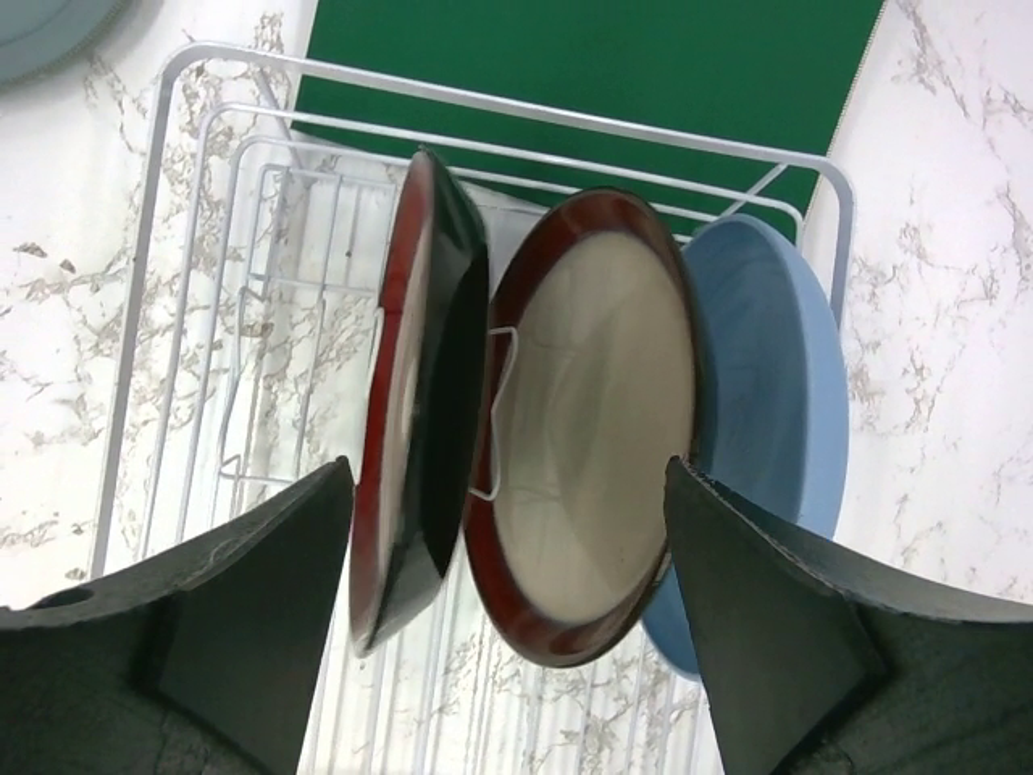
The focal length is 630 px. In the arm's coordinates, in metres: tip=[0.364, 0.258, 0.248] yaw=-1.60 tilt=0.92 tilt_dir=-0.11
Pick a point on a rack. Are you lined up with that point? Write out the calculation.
Rack: pixel (252, 330)
Going straight down, the gripper lands at: (465, 444)
Gap right in the image ≈ -0.123 m
Gap up in the image ≈ 0.067 m
Image right, in the arm's axes = (cos(yaw), sin(yaw)) = (cos(-1.60), sin(-1.60)) = (-0.029, -1.000)
Image up, in the arm's axes = (-sin(yaw), cos(yaw)) = (1.000, -0.029)
Move = gap right × image right + gap up × image up = -0.123 × (-0.029, -1.000) + 0.067 × (1.000, -0.029) = (0.071, 0.121) m
New position = tip + move = (0.364, 0.258) + (0.071, 0.121) = (0.435, 0.379) m
Distance to move = √(0.071² + 0.121²) = 0.140 m
Lined up (within 0.02 m)? 0.140 ≥ 0.02, so no
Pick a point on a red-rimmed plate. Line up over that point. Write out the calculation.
Red-rimmed plate: pixel (593, 412)
Going straight down, the gripper lands at: (465, 444)
Gap right in the image ≈ 0.048 m
Gap up in the image ≈ 0.017 m
Image right, in the arm's axes = (cos(yaw), sin(yaw)) = (cos(-1.60), sin(-1.60)) = (-0.029, -1.000)
Image up, in the arm's axes = (-sin(yaw), cos(yaw)) = (1.000, -0.029)
Move = gap right × image right + gap up × image up = 0.048 × (-0.029, -1.000) + 0.017 × (1.000, -0.029) = (0.016, -0.048) m
New position = tip + move = (0.364, 0.258) + (0.016, -0.048) = (0.380, 0.210) m
Distance to move = √(0.016² + (-0.048)²) = 0.051 m
Lined up before moving (within 0.02 m)? 0.051 ≥ 0.02, so no
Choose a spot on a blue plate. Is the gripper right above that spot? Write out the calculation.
Blue plate: pixel (772, 420)
Going straight down, the gripper lands at: (465, 444)
Gap right in the image ≈ 0.102 m
Gap up in the image ≈ 0.013 m
Image right, in the arm's axes = (cos(yaw), sin(yaw)) = (cos(-1.60), sin(-1.60)) = (-0.029, -1.000)
Image up, in the arm's axes = (-sin(yaw), cos(yaw)) = (1.000, -0.029)
Move = gap right × image right + gap up × image up = 0.102 × (-0.029, -1.000) + 0.013 × (1.000, -0.029) = (0.010, -0.102) m
New position = tip + move = (0.364, 0.258) + (0.010, -0.102) = (0.374, 0.156) m
Distance to move = √(0.010² + (-0.102)²) = 0.102 m
Lined up (within 0.02 m)? 0.102 ≥ 0.02, so no
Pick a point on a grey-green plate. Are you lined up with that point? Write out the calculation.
Grey-green plate: pixel (44, 33)
Going straight down, the gripper lands at: (465, 444)
Gap right in the image ≈ -0.232 m
Gap up in the image ≈ 0.226 m
Image right, in the arm's axes = (cos(yaw), sin(yaw)) = (cos(-1.60), sin(-1.60)) = (-0.029, -1.000)
Image up, in the arm's axes = (-sin(yaw), cos(yaw)) = (1.000, -0.029)
Move = gap right × image right + gap up × image up = -0.232 × (-0.029, -1.000) + 0.226 × (1.000, -0.029) = (0.233, 0.225) m
New position = tip + move = (0.364, 0.258) + (0.233, 0.225) = (0.597, 0.483) m
Distance to move = √(0.233² + 0.225²) = 0.324 m
Lined up (within 0.02 m)? 0.324 ≥ 0.02, so no
